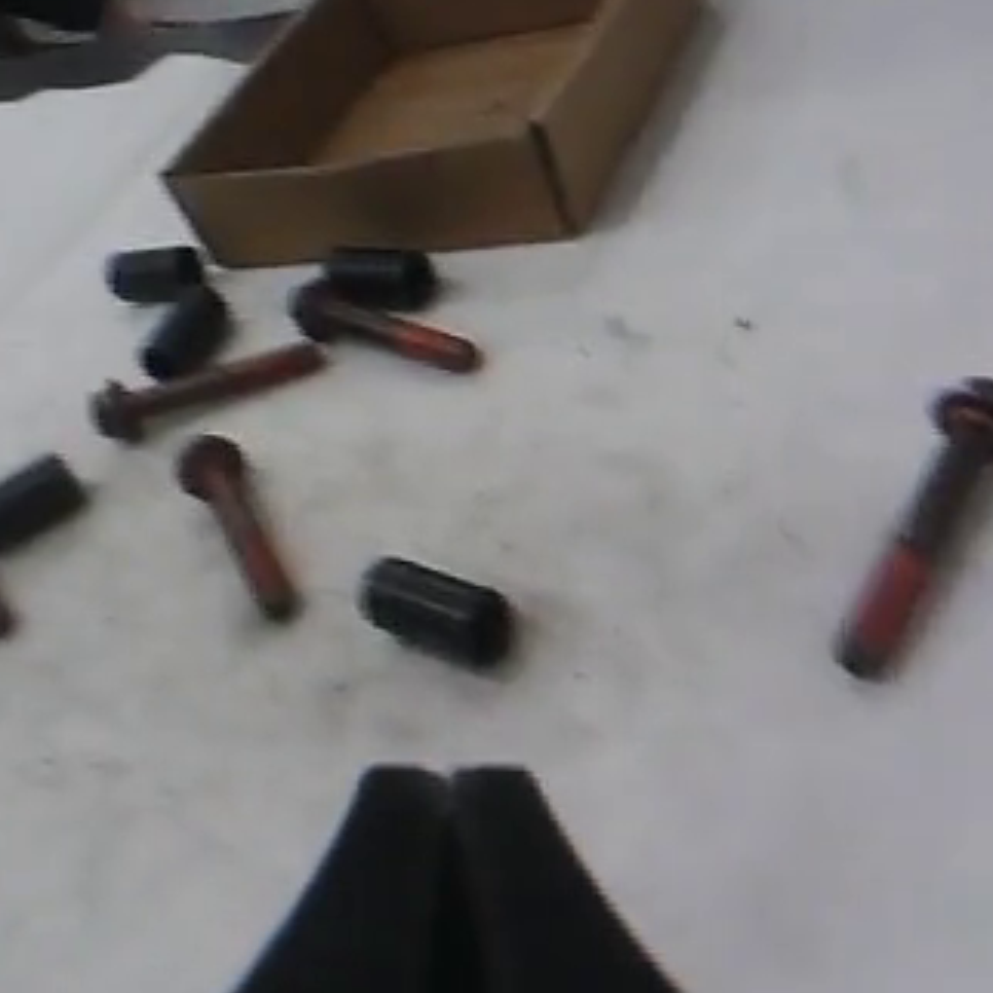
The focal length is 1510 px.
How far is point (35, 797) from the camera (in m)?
0.37
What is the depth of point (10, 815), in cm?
36.6
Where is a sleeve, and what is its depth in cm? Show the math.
Position in the image: (436, 605)
Opposite edges: (361, 588), (513, 639)
Apparent size = sqrt((513 - 361)^2 + (639 - 588)^2) = 160 px
Physical size ≈ 3.9 cm
Depth = focal length * physical size / apparent size = 1510 * 3.9 / 160 = 36.8 cm
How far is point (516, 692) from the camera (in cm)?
33.7
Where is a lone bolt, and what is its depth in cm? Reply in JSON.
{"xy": [935, 528], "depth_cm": 31.7}
